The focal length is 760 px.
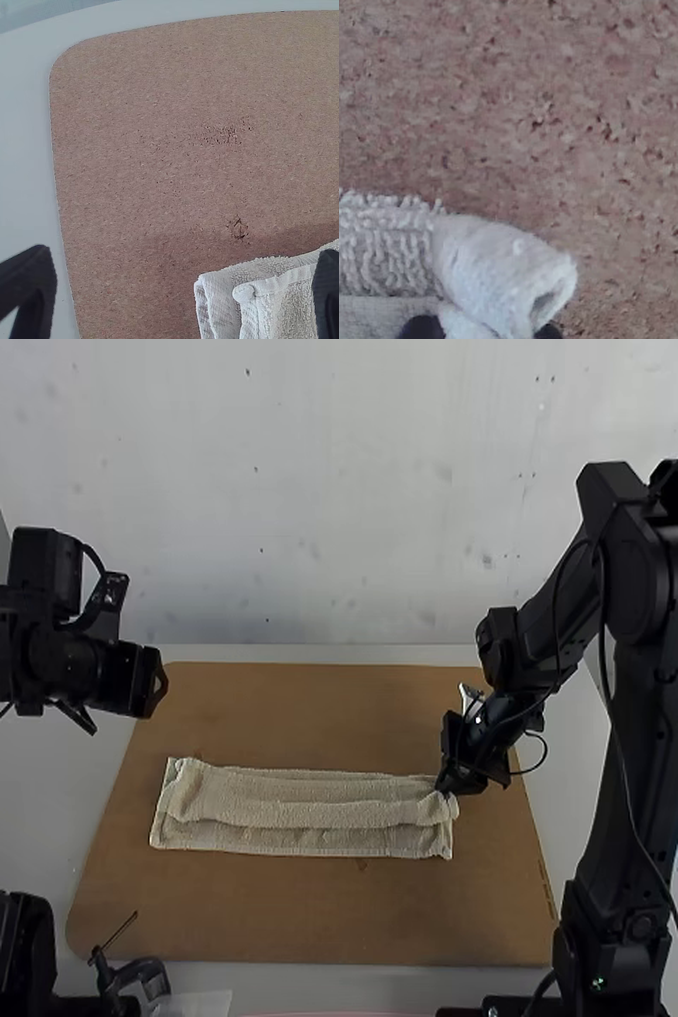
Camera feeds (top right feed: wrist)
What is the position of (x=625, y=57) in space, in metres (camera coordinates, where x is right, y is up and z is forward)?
(0.014, 0.013, 0.088)

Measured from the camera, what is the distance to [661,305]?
94 mm

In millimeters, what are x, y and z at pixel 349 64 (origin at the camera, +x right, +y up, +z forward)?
(-22, 15, 103)

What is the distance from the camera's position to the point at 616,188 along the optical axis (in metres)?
0.093

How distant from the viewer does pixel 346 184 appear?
0.356 feet

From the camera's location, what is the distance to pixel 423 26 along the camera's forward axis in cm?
9.7

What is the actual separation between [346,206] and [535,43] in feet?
0.127

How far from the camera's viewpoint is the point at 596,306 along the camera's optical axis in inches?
3.86

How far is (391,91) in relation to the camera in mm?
101

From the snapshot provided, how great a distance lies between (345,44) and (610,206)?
4.2 cm

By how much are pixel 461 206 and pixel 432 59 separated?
0.020m

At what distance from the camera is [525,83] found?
9.3 cm

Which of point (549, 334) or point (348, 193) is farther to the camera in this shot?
point (348, 193)

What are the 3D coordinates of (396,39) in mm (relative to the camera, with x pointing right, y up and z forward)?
(-15, 17, 99)

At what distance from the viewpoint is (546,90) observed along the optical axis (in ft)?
0.304

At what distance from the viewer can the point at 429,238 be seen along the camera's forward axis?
0.346 feet
